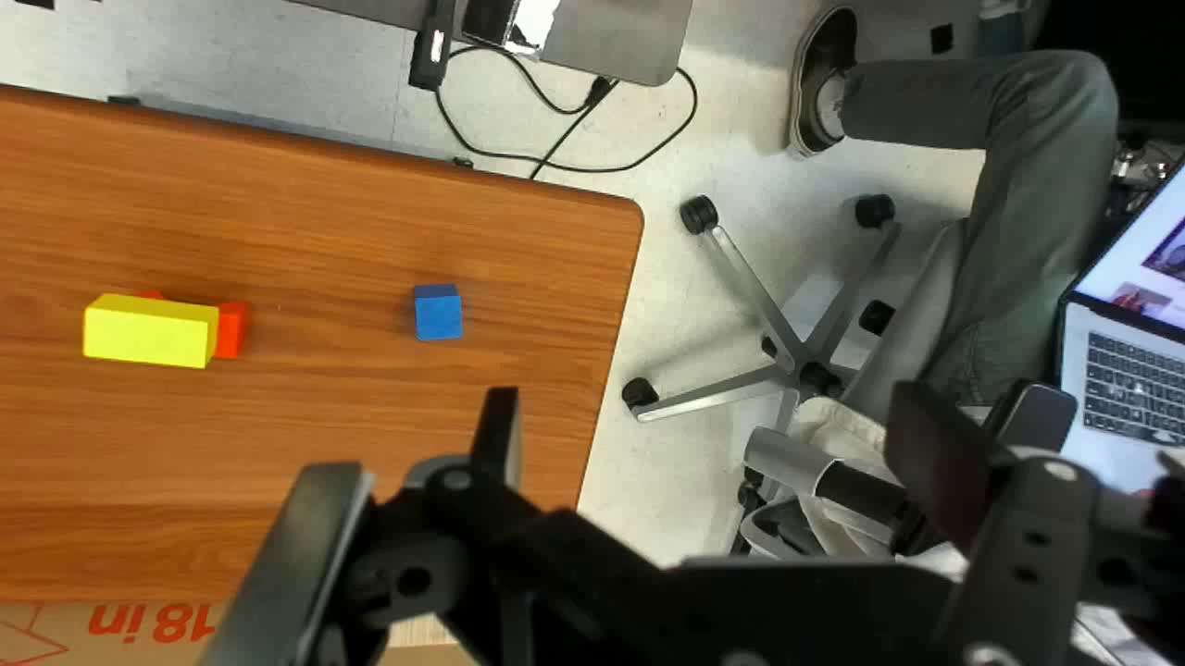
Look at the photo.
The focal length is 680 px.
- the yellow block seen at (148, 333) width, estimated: 3.6 cm
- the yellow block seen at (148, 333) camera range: 37.1 cm
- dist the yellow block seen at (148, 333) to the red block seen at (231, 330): 5.1 cm
